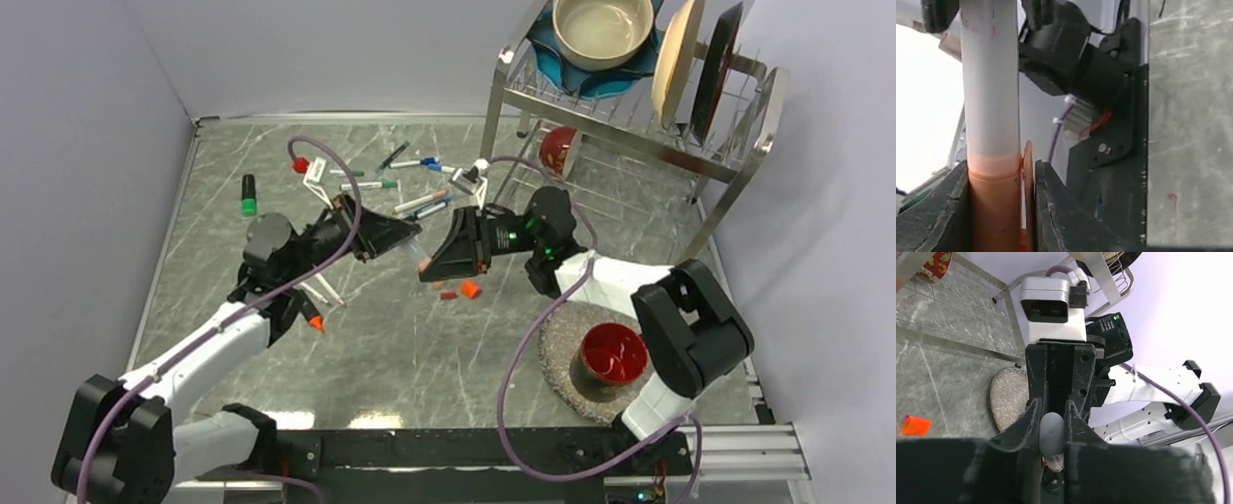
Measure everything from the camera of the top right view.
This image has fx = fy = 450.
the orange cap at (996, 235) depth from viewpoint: 12.1 cm.
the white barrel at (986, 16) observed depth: 9.8 cm.
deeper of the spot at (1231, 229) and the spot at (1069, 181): The spot at (1069, 181).
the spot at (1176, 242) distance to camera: 38.7 cm.
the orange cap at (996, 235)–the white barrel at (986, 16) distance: 5.9 cm.
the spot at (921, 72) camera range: 141.0 cm.
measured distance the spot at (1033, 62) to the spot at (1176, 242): 21.5 cm.
